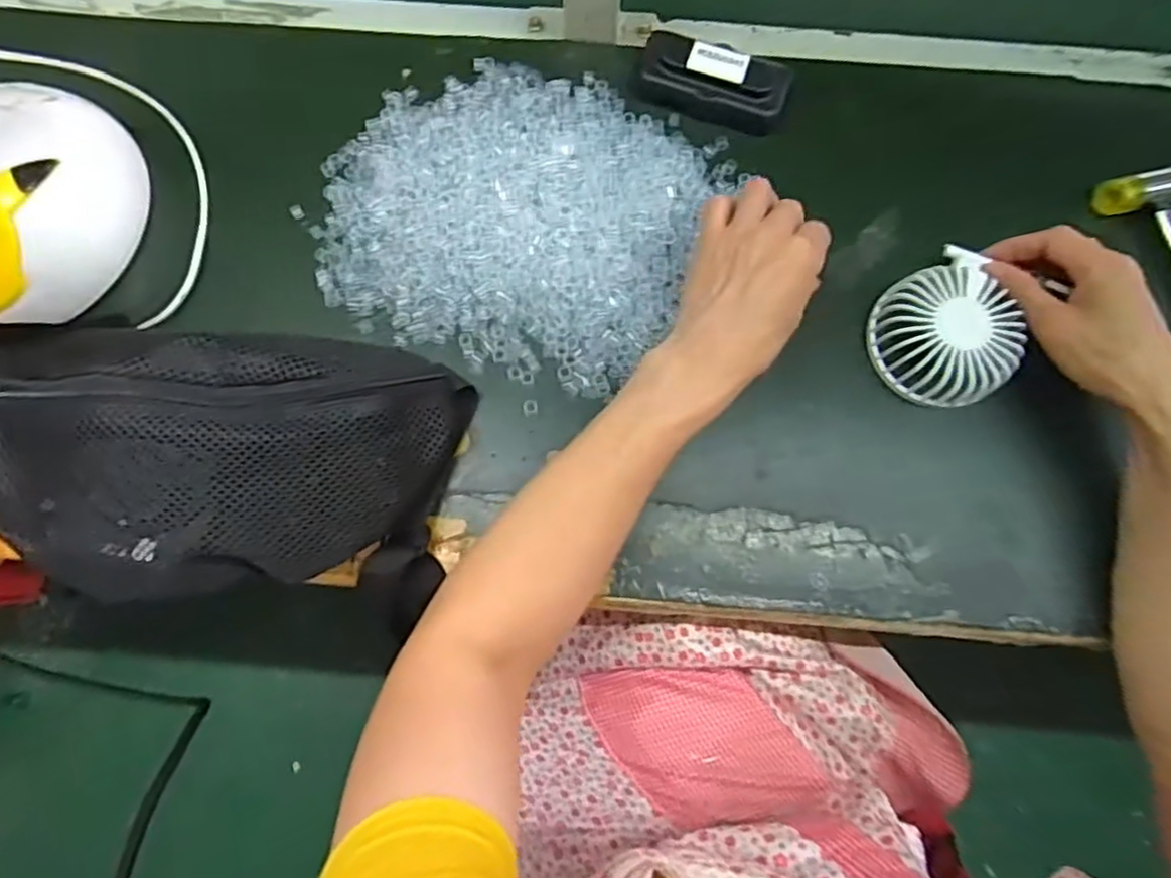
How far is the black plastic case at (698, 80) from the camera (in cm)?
50.1
